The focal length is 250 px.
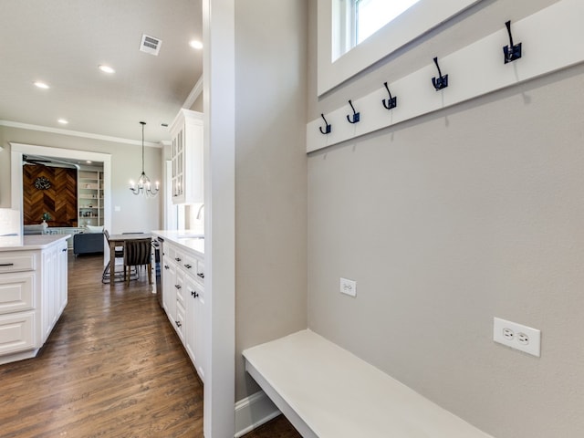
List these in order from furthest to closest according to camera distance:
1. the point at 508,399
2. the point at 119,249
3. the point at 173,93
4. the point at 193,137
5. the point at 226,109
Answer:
the point at 119,249 → the point at 173,93 → the point at 193,137 → the point at 226,109 → the point at 508,399

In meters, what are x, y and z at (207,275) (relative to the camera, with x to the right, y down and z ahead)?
(-0.44, 0.29, 1.31)

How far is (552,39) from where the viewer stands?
715mm

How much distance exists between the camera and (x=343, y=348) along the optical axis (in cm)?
143

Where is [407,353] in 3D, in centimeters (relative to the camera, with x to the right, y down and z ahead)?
(51, 60, 112)

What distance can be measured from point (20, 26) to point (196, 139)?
1.79 metres

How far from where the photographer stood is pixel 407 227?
111cm

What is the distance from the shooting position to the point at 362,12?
1431 mm

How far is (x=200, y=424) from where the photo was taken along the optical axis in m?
1.43

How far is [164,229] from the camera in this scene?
6.06 meters

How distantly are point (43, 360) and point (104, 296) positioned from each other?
1644mm

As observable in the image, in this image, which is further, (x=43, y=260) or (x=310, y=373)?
(x=43, y=260)

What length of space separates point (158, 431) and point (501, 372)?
5.39ft

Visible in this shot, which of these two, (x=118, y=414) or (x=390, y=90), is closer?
(x=390, y=90)

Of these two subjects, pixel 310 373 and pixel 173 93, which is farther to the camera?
pixel 173 93

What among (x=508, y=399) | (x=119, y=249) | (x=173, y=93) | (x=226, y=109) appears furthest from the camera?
(x=119, y=249)

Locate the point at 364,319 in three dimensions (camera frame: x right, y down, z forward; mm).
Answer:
(376, 523, 1312)

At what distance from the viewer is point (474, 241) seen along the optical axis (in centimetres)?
90

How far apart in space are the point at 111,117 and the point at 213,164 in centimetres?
472

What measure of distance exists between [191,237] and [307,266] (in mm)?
1666

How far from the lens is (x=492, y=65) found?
836mm

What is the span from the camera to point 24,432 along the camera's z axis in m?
1.36

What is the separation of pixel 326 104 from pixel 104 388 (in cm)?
234
